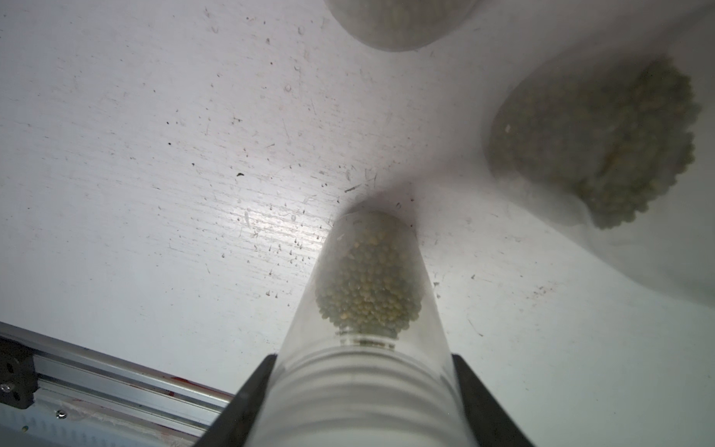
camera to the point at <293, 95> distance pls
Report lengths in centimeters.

15.5 centimeters

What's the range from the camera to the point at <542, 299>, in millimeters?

180 millimeters

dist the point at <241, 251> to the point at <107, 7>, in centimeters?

15.4 centimeters

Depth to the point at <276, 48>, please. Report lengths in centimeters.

14.8 centimeters

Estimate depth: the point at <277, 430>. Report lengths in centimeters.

5.7 centimeters

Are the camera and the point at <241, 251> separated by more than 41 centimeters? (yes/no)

no

